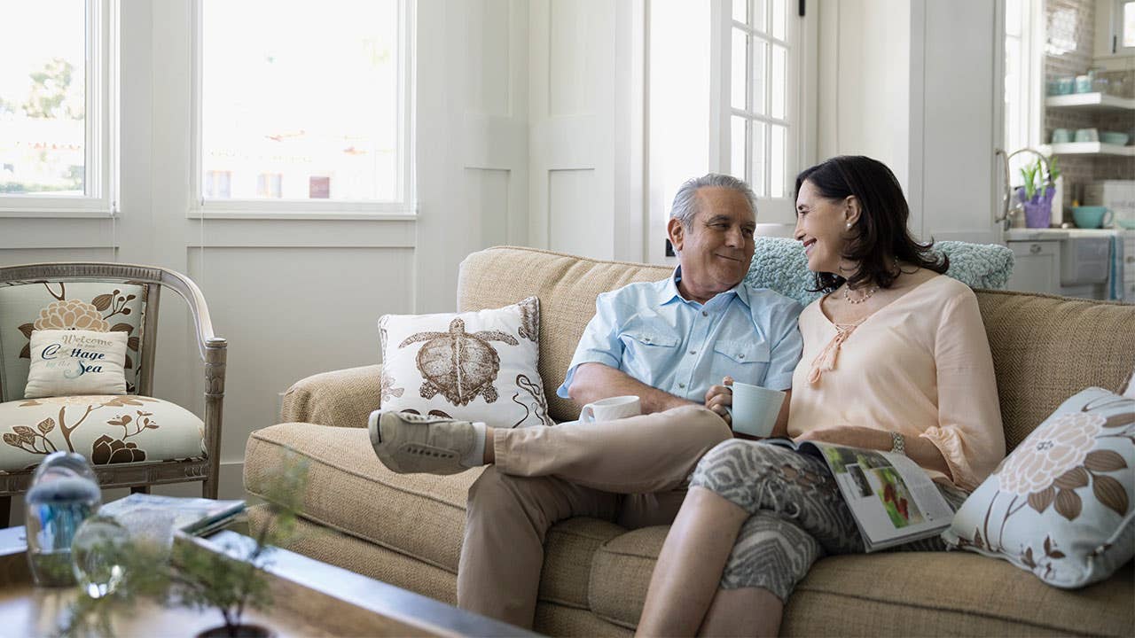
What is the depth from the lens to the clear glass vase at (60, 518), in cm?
151.2
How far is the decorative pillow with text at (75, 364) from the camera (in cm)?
290.8
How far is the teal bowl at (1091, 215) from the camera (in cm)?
556.6
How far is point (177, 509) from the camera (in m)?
1.806
